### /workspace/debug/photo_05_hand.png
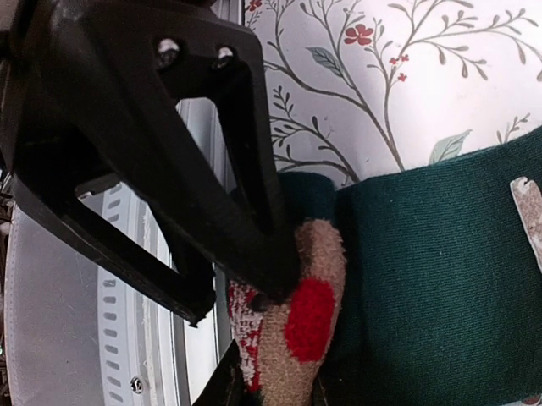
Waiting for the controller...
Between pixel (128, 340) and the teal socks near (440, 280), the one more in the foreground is the teal socks near (440, 280).
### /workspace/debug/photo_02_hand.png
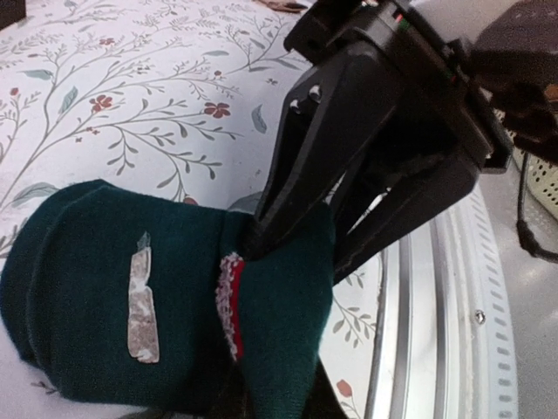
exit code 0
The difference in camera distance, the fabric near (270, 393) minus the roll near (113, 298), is -3 centimeters.
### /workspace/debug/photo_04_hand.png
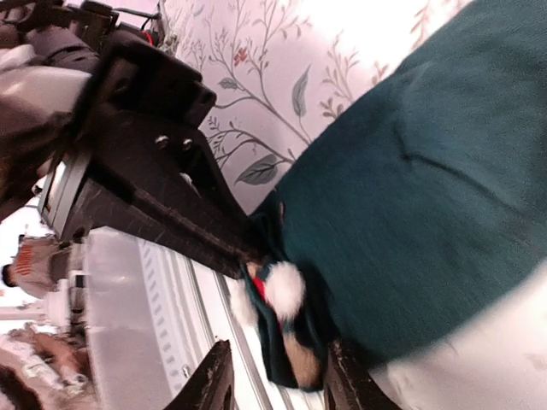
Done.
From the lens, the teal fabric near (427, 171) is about 8 centimeters away.
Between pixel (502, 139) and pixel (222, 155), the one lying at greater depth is pixel (222, 155).
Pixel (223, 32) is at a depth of 21 centimeters.
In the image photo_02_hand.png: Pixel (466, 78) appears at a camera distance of 9 centimeters.
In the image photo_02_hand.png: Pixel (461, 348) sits 14 centimeters from the camera.
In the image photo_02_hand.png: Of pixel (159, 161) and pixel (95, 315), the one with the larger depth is pixel (159, 161).
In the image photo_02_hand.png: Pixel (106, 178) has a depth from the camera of 12 centimeters.
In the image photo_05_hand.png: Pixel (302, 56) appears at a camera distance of 13 centimeters.
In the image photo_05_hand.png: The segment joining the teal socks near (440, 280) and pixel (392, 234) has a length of 2 centimeters.
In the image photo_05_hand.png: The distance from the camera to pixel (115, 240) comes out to 8 centimeters.
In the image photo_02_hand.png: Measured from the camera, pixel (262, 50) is 26 centimeters away.
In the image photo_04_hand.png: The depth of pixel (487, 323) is 7 centimeters.
